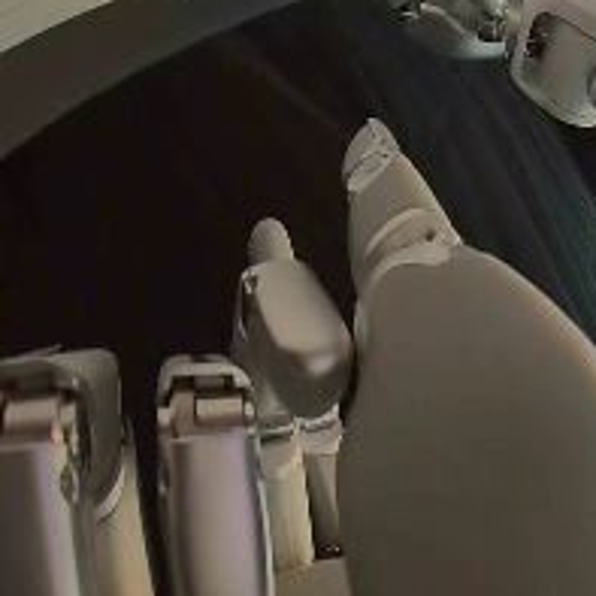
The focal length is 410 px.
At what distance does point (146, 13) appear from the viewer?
0.280m

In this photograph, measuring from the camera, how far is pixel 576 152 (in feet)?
7.695

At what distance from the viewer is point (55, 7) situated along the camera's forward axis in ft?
0.647

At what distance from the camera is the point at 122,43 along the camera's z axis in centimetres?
28.5
